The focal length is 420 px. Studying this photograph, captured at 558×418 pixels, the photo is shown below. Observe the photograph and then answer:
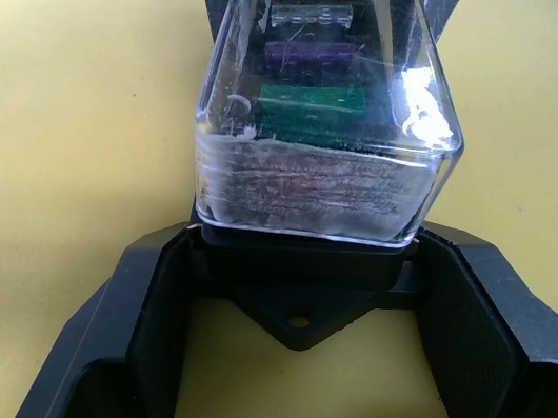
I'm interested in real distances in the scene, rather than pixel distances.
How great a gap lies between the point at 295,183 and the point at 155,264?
0.088ft

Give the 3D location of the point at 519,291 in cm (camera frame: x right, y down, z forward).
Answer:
(3.8, 1.3, 6.7)

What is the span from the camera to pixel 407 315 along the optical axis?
0.09 meters

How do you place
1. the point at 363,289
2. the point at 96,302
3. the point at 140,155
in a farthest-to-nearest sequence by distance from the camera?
the point at 140,155
the point at 363,289
the point at 96,302

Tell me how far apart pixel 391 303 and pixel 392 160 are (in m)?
0.04

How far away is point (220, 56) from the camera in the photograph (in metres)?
0.08

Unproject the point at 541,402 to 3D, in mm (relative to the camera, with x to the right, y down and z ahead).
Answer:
(38, 28, 61)

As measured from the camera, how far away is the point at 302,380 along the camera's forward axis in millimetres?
86

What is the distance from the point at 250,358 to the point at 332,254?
2.9cm

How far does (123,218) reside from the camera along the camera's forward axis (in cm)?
10.4

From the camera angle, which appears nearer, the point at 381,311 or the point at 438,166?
the point at 438,166

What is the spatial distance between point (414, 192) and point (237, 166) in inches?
1.21

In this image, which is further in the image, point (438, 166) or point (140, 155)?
point (140, 155)

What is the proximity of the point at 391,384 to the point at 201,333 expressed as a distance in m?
0.04

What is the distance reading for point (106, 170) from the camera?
0.370ft

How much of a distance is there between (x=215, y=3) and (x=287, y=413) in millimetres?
91

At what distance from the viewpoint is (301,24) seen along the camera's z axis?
0.09 m

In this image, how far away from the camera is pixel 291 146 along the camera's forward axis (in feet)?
0.21

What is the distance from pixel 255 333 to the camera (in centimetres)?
9.0

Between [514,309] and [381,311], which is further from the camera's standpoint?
[381,311]

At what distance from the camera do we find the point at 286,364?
0.09m

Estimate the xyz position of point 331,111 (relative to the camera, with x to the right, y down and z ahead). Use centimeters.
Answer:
(0.9, -1.6, 6.9)

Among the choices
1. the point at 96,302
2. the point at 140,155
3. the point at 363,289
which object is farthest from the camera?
the point at 140,155
